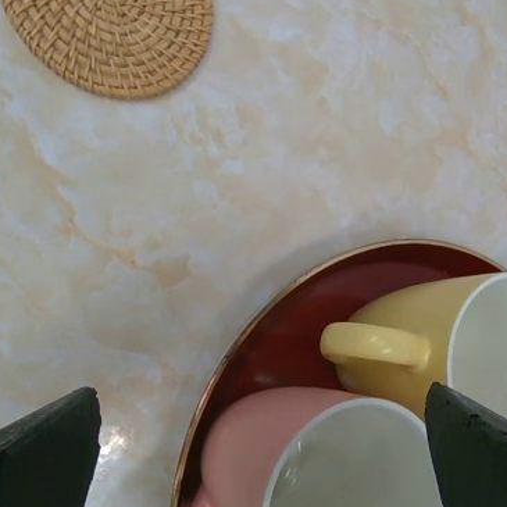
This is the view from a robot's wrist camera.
Compared with the pink cup at pixel (x=320, y=486), which side is the pale yellow cup at pixel (x=489, y=335) on in the image, left or right?
=> right
Direction in the image for moving the pale yellow cup at pixel (x=489, y=335) to the pink cup at pixel (x=320, y=486)? Answer up or down.
=> down
